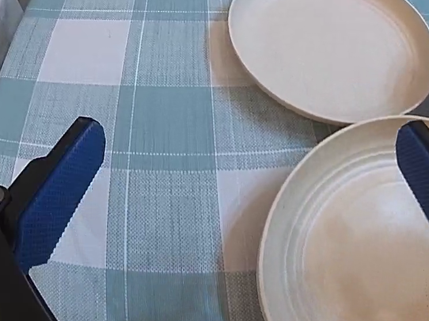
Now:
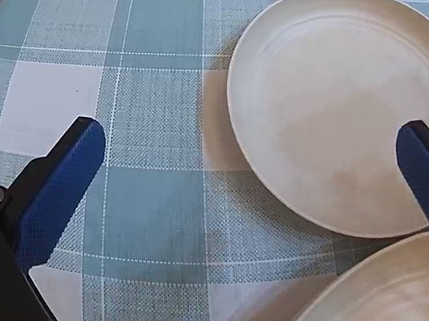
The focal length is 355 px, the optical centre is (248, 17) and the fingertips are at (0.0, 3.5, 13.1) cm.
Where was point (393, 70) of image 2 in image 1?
[359, 22]
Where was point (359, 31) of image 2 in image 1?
out of view
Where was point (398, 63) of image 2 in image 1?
[363, 17]
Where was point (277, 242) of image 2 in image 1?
[272, 138]
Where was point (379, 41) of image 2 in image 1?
[346, 2]
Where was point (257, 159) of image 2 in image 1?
[254, 70]
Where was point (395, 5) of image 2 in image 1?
out of view
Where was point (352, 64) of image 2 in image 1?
[326, 17]
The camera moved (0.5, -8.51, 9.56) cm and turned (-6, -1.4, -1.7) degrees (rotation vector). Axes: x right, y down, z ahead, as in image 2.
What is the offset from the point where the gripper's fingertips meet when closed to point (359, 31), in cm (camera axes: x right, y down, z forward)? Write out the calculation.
Same point in image 1: out of view, so can't triangulate
Depth by eye ≈ 34.0 cm
Right of the camera ≈ 10.9 cm
Down from the camera ≈ 1.4 cm
Offset = (right, down, depth) − fingertips = (10.9, 1.4, 34.0) − (0.0, 3.5, 13.1) = (10.9, -2.1, 20.9) cm
Between the fingers? no
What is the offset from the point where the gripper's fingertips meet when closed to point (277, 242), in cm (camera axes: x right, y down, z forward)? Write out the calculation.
Same point in image 1: (272, 138)
Lens distortion: too large to triangulate
Depth by eye ≈ 21.4 cm
Right of the camera ≈ 2.0 cm
Down from the camera ≈ 16.0 cm
Offset = (right, down, depth) − fingertips = (2.0, 16.0, 21.4) − (0.0, 3.5, 13.1) = (2.0, 12.5, 8.3) cm
Between the fingers? no
